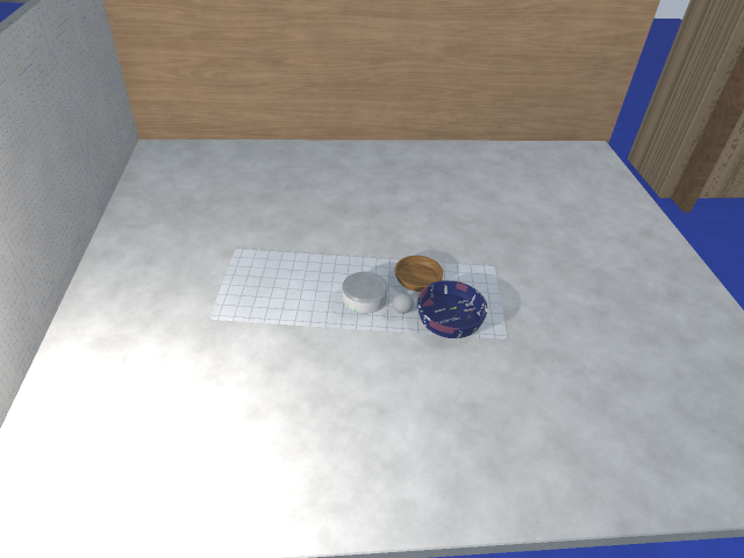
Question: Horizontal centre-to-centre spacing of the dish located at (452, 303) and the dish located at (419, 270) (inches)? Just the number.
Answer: 5

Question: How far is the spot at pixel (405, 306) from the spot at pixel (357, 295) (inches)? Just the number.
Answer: 3

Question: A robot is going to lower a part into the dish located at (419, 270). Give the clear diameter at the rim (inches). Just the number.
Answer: 4

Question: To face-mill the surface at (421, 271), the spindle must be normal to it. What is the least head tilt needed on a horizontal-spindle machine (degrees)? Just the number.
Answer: 89

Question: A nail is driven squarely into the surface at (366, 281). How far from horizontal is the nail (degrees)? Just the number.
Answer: 90

